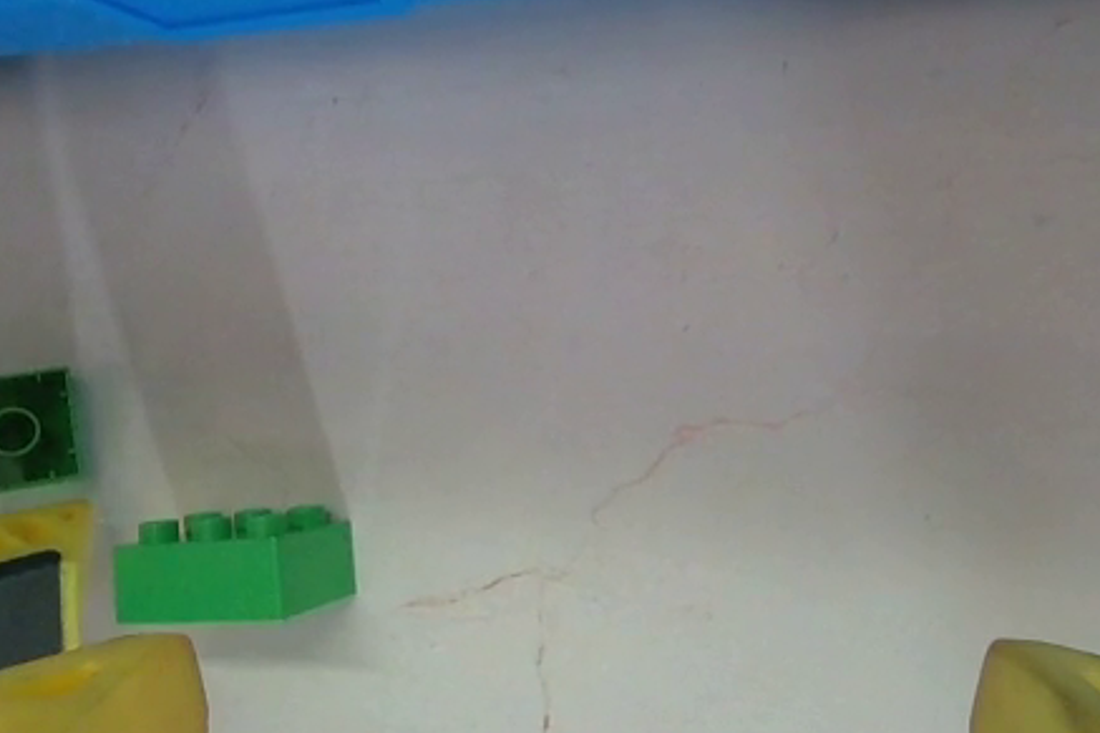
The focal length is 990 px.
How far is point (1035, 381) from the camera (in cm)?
20.2
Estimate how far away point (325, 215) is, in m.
0.260
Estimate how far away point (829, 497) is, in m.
0.214
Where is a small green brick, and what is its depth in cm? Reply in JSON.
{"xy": [8, 426], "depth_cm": 27.2}
